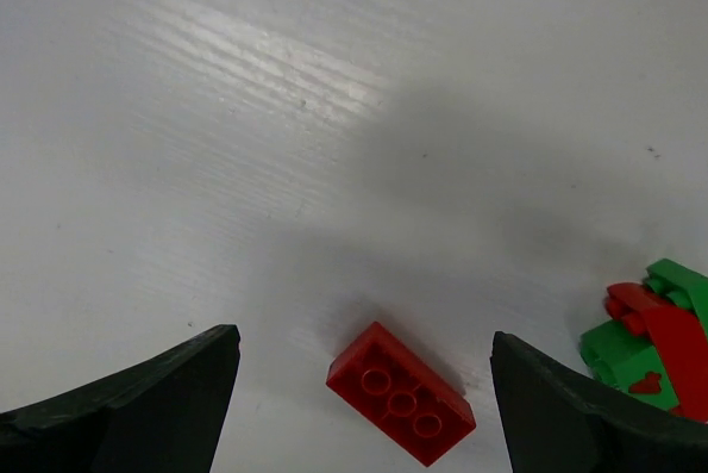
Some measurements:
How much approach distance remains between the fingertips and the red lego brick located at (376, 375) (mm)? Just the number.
19
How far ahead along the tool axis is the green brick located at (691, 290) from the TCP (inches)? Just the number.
1.3
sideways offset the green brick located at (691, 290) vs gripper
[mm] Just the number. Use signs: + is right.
126
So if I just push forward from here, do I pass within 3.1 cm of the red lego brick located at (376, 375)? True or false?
false
